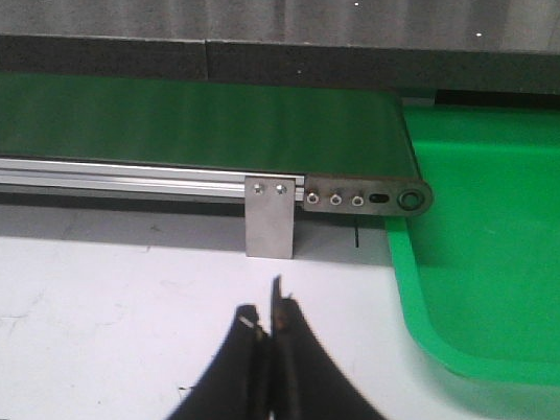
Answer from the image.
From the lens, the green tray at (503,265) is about 0.371 metres away.
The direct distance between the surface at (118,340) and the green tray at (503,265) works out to 0.263 metres.
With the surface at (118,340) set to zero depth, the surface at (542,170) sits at 0.177 metres.
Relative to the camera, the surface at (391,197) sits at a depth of 0.334 metres.
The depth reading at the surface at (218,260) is 0.369 metres.
